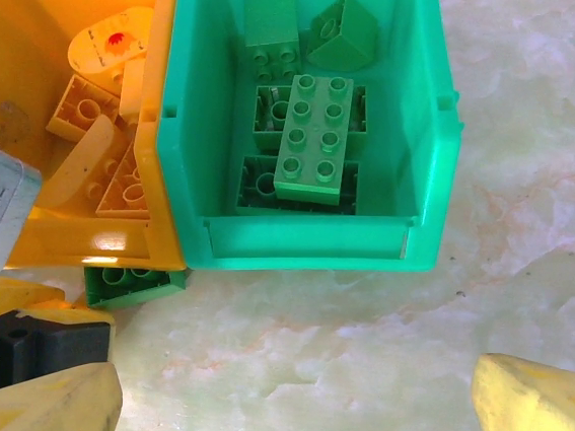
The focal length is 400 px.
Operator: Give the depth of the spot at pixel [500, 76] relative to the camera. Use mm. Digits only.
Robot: 244
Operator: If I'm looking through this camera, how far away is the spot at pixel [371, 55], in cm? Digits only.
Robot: 24.2
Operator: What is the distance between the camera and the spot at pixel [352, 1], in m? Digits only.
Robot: 0.233
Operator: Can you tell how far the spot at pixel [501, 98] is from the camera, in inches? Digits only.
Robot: 9.4
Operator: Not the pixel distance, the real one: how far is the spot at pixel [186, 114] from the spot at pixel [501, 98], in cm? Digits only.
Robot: 18.9
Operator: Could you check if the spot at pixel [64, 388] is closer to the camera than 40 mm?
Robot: Nope.
